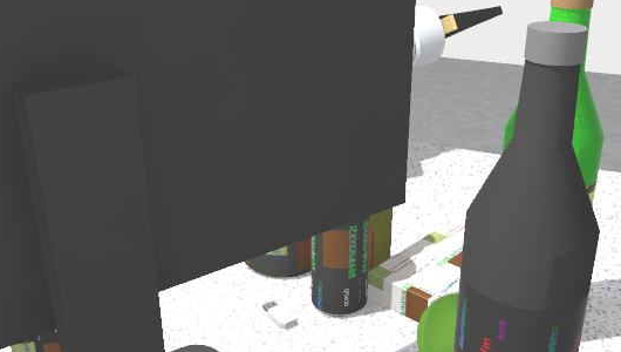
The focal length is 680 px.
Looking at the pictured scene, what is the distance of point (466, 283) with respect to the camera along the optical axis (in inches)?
16.24

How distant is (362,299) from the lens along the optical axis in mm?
634

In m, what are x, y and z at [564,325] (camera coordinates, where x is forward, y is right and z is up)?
(0.393, 0.146, -0.086)

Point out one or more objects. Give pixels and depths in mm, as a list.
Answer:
- bottle (526, 265): 376 mm
- plug (279, 315): 621 mm

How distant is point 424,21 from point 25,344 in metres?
0.617

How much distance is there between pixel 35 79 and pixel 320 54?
7.22 inches

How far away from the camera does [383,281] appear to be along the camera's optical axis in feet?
2.094

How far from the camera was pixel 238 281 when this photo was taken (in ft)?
2.265

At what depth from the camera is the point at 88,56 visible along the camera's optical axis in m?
0.364

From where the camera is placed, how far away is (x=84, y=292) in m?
0.379

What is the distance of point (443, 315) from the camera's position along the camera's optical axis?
0.532 m

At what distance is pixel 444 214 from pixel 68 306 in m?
0.534

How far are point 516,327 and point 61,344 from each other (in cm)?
26.4

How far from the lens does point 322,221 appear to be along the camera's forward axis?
507 mm

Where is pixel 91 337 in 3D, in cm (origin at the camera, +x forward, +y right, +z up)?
(39.1, -12.4, -9.2)
